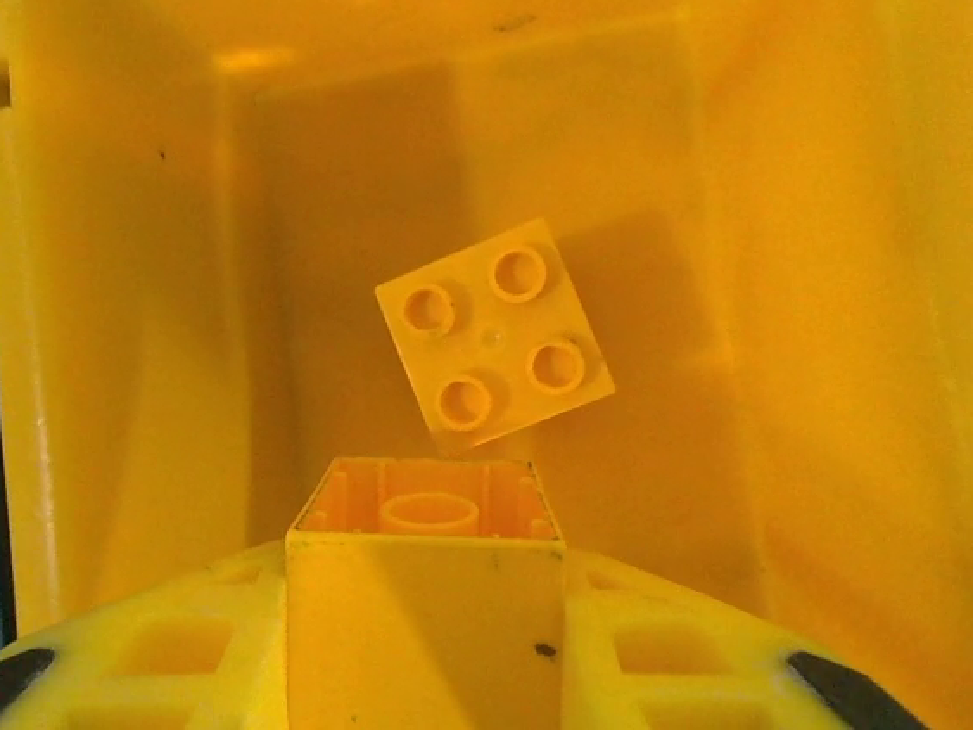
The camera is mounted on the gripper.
which direction does the loose yellow brick at (495, 331) need to be dragged to reach the open yellow bin at (76, 246), right or left? Format: JSON Answer: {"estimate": "left"}
Is the width of the loose yellow brick at (495, 331) shorter than 0.7 inches? Format: JSON Answer: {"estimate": false}
